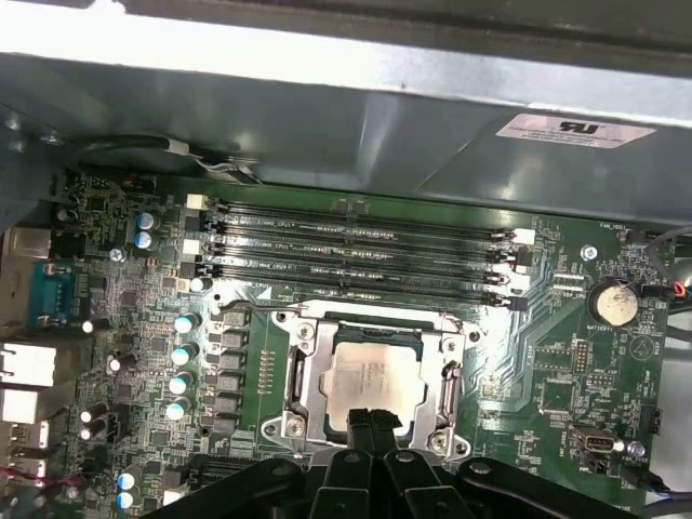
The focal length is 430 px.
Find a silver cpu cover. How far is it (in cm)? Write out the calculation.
Location: (335, 377)
Edges: (287, 375), (459, 389)
Size in pixels = sqrt((459 - 287)^2 + (389 - 375)^2) = 173 px
True size ≈ 8.3 cm
Depth = focal length * true size / size in pixels = 430 * 8.3 / 173 = 20.6 cm
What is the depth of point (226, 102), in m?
0.115
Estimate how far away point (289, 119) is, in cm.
12.4
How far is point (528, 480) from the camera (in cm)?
10.0
